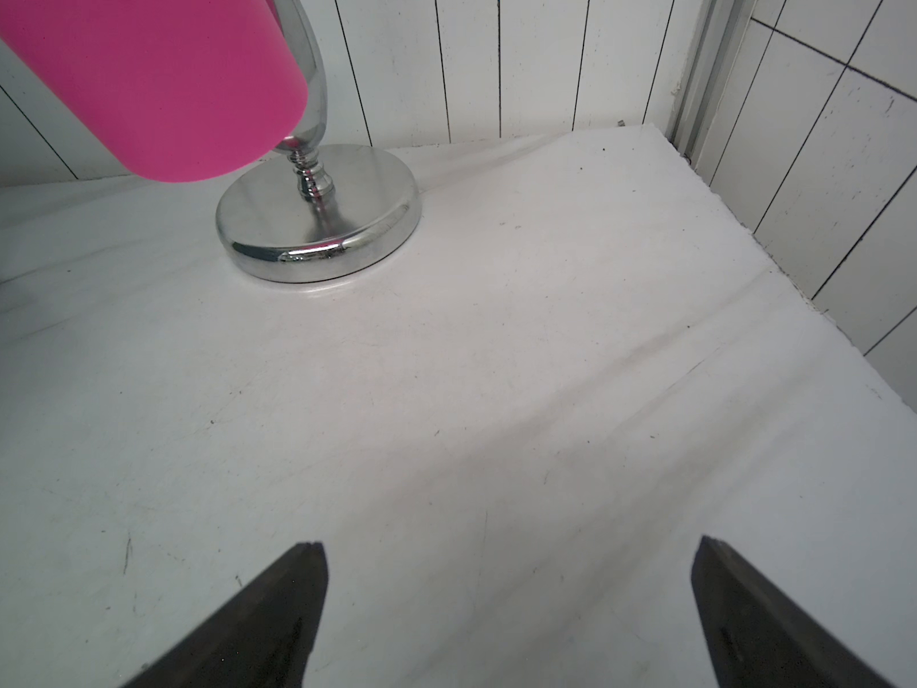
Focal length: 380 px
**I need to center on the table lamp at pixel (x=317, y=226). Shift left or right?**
left

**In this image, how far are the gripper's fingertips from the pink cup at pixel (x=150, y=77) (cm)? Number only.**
18.2

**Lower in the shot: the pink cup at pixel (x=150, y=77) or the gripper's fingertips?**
the gripper's fingertips

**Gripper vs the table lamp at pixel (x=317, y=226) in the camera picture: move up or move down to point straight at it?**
up

